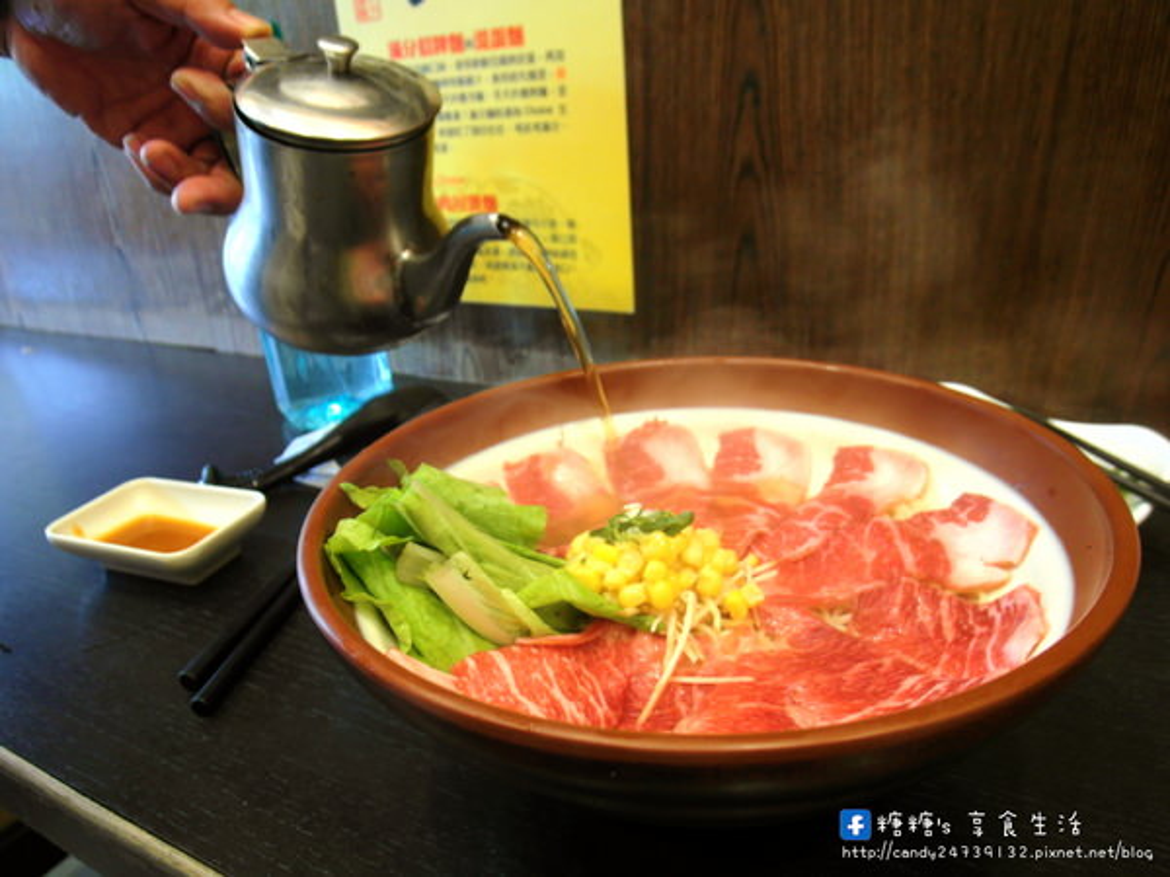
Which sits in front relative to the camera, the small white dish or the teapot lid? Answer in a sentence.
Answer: The closer one is the teapot lid.
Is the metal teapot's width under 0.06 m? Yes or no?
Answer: No
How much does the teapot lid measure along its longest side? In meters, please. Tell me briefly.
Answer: Around 0.077 m long.
